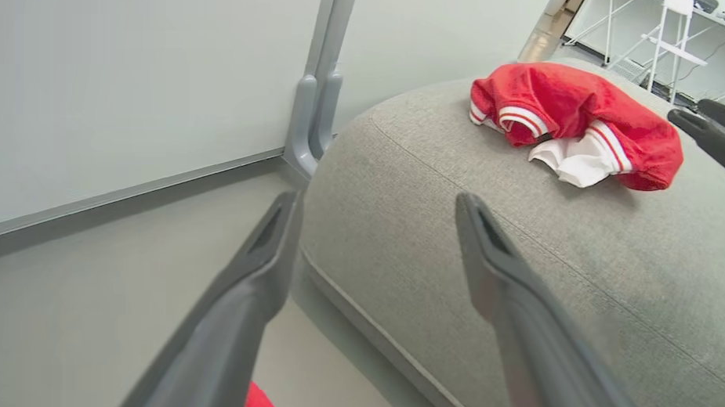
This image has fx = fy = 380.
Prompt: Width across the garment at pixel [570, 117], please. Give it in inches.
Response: The width of the garment at pixel [570, 117] is 4.6 in.

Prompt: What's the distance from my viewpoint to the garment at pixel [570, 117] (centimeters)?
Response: In this image, the depth of the garment at pixel [570, 117] is roughly 41.0 cm.

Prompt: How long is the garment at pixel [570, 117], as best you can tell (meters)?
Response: The span of the garment at pixel [570, 117] along its longest direction is 0.217 m.

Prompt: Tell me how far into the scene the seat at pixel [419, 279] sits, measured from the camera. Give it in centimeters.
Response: Along the camera's viewing axis, the seat at pixel [419, 279] is 41.3 cm out.

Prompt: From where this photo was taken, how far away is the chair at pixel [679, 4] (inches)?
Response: The estimated depth of the chair at pixel [679, 4] from the camera is 101.6 in.

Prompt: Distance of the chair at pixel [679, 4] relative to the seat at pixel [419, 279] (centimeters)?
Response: A string stretched from the seat at pixel [419, 279] to the chair at pixel [679, 4] would measure 331.7 cm.

